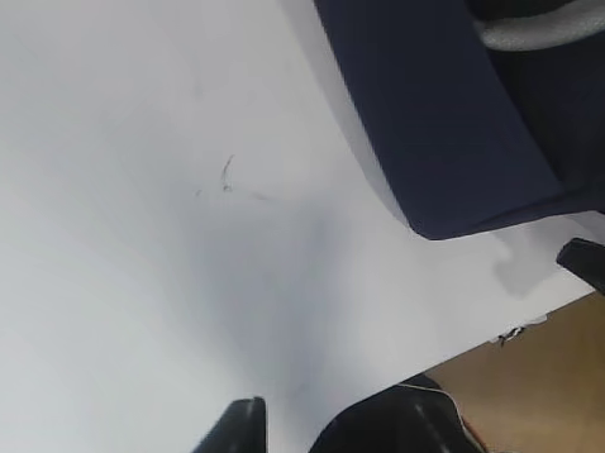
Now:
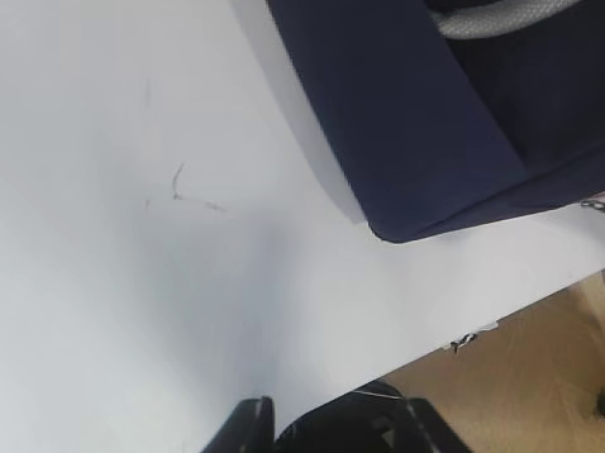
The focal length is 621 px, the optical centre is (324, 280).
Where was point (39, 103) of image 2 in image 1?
[93, 96]
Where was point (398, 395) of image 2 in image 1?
[440, 389]
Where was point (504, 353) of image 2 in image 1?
[546, 346]
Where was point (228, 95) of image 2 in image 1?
[276, 86]
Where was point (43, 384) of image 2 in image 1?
[97, 371]
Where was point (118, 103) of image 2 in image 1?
[168, 95]
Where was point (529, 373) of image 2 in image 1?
[572, 367]
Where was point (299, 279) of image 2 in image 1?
[345, 270]
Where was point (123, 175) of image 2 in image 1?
[173, 167]
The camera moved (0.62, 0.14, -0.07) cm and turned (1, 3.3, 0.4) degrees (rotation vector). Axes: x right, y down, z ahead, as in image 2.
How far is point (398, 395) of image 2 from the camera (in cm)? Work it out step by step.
Same point in image 1: (440, 389)
Lens distortion: small
With the camera's turn undone = (440, 389) rotated by (-1, -3.3, -0.4) degrees = (404, 398)
Parallax in x = 404 − 398 = 6 px, too small to triangulate
Estimated depth ≈ 115.6 cm
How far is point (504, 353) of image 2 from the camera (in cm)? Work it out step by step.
Same point in image 1: (546, 346)
Lens distortion: small
With the camera's turn undone = (546, 346) rotated by (-1, -3.3, -0.4) degrees = (507, 354)
Parallax in x = 507 − 504 = 3 px, too small to triangulate
Estimated depth ≈ 127.5 cm
